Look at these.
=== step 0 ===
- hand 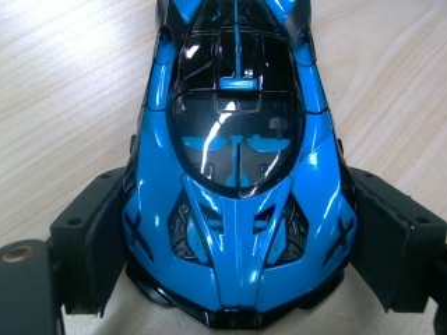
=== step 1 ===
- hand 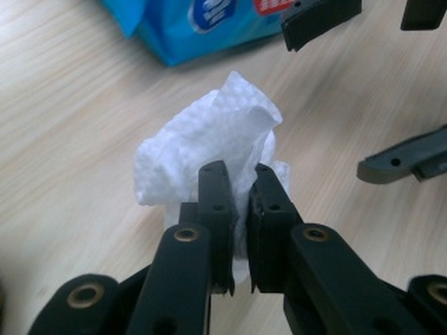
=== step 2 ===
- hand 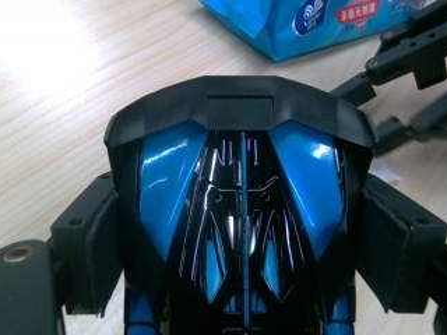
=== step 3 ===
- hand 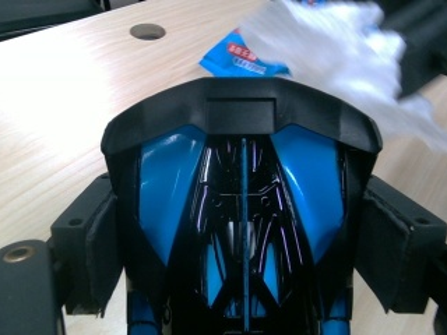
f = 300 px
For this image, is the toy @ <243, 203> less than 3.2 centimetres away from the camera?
no
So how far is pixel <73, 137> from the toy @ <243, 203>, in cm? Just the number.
24.7
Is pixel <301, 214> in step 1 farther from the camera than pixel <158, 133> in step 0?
yes
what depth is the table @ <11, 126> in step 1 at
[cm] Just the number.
14.9
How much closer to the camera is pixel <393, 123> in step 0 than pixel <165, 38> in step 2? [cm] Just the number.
13.7
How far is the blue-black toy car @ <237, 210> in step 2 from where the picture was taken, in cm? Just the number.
7.6
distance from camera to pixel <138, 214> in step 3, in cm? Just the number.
7.3
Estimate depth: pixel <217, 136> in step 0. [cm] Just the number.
8.5
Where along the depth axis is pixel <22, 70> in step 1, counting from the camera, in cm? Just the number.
16.4
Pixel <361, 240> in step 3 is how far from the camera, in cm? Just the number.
8.0
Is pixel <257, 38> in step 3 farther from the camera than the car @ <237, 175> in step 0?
yes
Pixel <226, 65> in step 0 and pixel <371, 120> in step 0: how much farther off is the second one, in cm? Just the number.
4.9
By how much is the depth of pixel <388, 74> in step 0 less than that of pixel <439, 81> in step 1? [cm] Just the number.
11.6
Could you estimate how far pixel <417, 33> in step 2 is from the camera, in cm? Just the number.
20.5
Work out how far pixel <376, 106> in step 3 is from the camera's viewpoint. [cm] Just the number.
12.3
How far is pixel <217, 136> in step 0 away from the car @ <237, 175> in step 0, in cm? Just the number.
1.3
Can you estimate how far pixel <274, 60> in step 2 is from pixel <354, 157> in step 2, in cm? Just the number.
20.2
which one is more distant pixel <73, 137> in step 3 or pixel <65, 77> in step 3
pixel <65, 77> in step 3
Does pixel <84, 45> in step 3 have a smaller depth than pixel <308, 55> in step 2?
no
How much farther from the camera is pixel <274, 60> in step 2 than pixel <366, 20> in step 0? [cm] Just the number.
8.7
